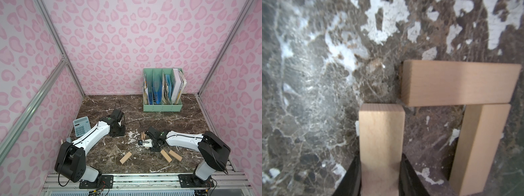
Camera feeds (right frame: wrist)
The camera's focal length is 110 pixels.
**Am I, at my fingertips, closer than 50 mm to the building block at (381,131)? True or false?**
True

